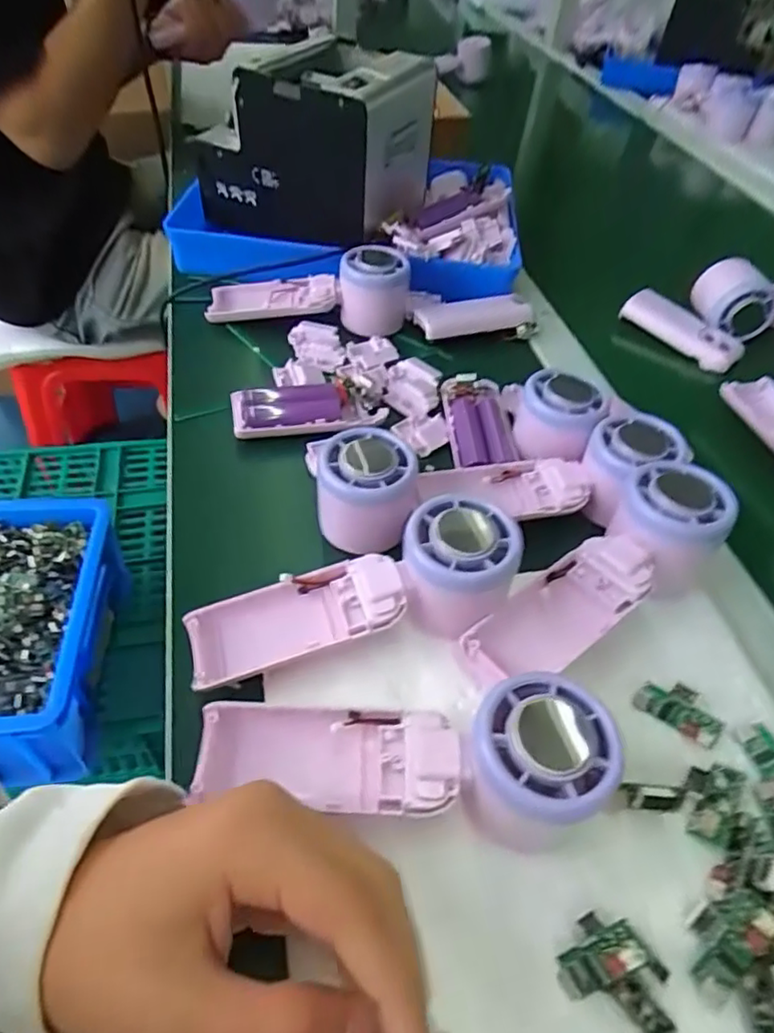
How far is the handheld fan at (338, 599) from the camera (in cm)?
30.9
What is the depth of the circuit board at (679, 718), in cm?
29.3
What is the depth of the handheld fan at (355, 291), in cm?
51.6
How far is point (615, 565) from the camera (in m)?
0.30
